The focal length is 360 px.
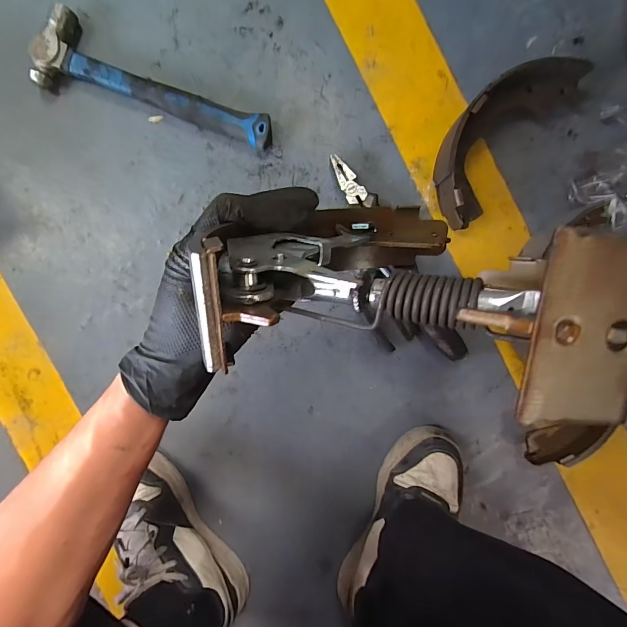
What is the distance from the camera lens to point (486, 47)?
1.556 feet

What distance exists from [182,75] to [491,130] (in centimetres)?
41.5

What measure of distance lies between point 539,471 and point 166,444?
0.524 metres

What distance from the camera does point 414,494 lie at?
1.460ft

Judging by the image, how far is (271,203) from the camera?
0.238 meters

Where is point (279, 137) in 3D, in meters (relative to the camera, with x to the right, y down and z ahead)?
(-0.046, -0.234, 0.477)

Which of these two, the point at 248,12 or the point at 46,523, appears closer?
the point at 46,523

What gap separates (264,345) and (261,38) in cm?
40.8

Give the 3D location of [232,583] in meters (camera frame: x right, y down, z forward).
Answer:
(-0.107, 0.356, 0.472)

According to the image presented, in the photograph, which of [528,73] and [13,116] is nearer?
[528,73]

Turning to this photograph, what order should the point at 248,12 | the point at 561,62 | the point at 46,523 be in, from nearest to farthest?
the point at 46,523, the point at 561,62, the point at 248,12

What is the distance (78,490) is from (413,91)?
1.837ft

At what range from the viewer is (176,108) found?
1.481 feet

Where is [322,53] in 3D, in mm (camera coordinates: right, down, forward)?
(11, -343, 472)

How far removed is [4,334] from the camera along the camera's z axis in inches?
19.45

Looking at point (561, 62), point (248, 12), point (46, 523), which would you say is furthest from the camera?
point (248, 12)

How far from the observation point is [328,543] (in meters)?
0.506

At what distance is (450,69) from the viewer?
1.577ft

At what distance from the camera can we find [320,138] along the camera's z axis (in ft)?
1.569

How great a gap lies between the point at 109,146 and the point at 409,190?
15.94 inches

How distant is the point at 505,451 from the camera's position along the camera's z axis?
505 millimetres

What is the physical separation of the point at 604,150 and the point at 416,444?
1.519 feet
